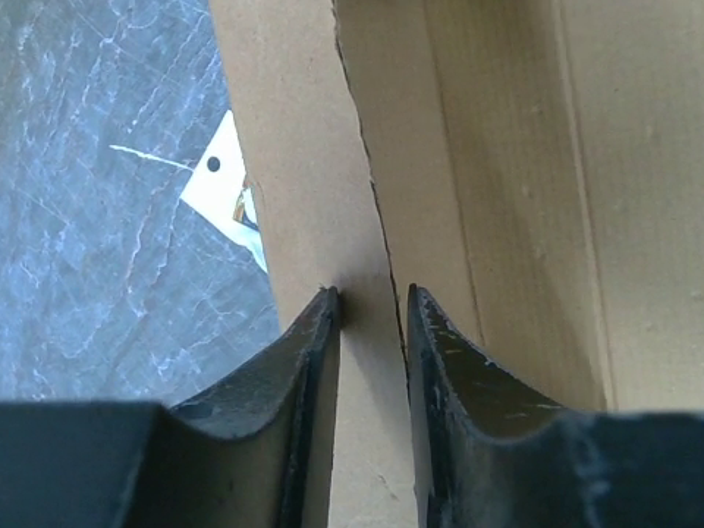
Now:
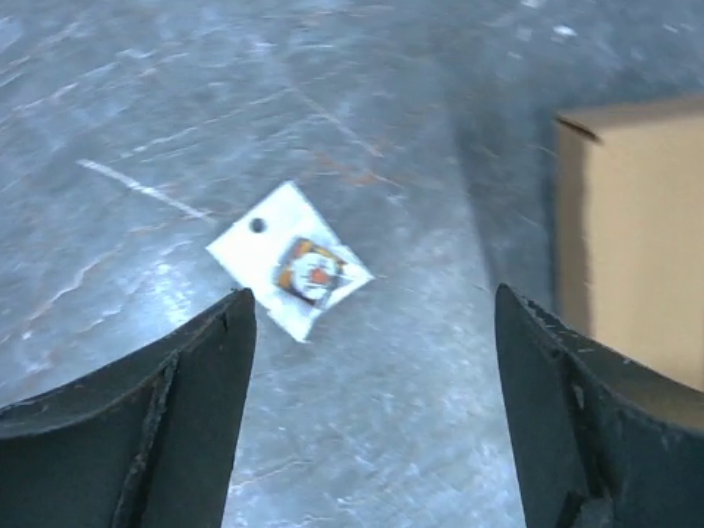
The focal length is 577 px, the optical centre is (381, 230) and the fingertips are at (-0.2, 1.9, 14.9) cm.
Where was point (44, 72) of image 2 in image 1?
[73, 84]
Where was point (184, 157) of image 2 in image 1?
[159, 118]
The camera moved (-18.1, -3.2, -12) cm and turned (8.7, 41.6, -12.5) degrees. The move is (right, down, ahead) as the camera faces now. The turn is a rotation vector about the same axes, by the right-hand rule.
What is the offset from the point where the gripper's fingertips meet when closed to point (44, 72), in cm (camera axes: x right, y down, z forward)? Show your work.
Same point in image 1: (73, 84)
Lens distortion: small
With the camera's turn undone = (73, 84) rotated by (-8.7, -41.6, 12.5) degrees = (-929, -175)
Parallax in x = -929 - 44 = -973 px
Pixels from centre = -929 - 381 = -1310 px
Depth = (focal length * move right - pixels from centre * move ahead) / parallax = (577 * (-18.1) - (-1310) * (-12)) / (-973) = (-10443.7 - 15720) / (-973) = -26163.7 / (-973) = 26.9 cm
Right of the camera ~ -15.9 cm
Down from the camera ~ -7.4 cm
Offset = (right, down, depth) - fingertips = (-15.9, -7.4, 26.9) - (-0.2, 1.9, 14.9) = (-15.7, -9.3, 12.0) cm
Between the fingers? no
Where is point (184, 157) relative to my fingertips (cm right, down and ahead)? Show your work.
Same point in image 1: (159, 118)
Lens distortion: small
With the camera's turn undone = (159, 118) rotated by (-8.7, -41.6, 12.5) degrees = (-618, -10)
Parallax in x = -618 - 184 = -802 px
Pixels from centre = -618 - 381 = -999 px
Depth = (focal length * move right - pixels from centre * move ahead) / parallax = (577 * (-18.1) - (-999) * (-12)) / (-802) = (-10443.7 - 11988) / (-802) = -22431.7 / (-802) = 28.0 cm
Right of the camera = (x - centre x) * depth / focal length = (184 - 381) * 28.0 / 577 = -9.6 cm
Down from the camera = (y - centre y) * depth / focal length = (157 - 230) * 28.0 / 577 = -3.5 cm
Offset = (right, down, depth) - fingertips = (-9.6, -3.5, 28.0) - (-0.2, 1.9, 14.9) = (-9.4, -5.4, 13.1) cm
Between the fingers? no
